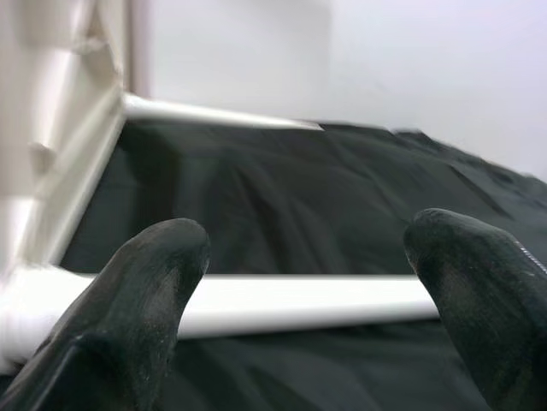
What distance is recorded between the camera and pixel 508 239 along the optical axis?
0.238ft

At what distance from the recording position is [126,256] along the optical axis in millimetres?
70

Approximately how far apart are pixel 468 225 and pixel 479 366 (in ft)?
0.098

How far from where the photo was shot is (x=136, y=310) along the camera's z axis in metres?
0.062

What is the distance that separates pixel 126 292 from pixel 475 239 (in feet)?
0.235

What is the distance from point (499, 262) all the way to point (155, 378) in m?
0.072

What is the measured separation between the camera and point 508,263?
6.7 cm

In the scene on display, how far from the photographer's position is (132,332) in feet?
0.194

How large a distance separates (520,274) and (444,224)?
23 millimetres

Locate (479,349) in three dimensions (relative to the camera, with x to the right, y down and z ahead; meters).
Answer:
(0.040, 0.029, 0.070)

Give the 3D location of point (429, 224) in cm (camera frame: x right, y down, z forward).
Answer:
(4.0, 0.5, 9.1)

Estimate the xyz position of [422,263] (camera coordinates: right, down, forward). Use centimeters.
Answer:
(3.8, 1.5, 9.2)

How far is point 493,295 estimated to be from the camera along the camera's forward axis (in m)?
0.066

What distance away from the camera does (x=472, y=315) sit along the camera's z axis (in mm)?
71

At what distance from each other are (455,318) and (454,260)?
13mm

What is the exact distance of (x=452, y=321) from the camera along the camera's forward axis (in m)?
0.078

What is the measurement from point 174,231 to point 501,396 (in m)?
0.075

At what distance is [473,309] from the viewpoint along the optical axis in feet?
0.233
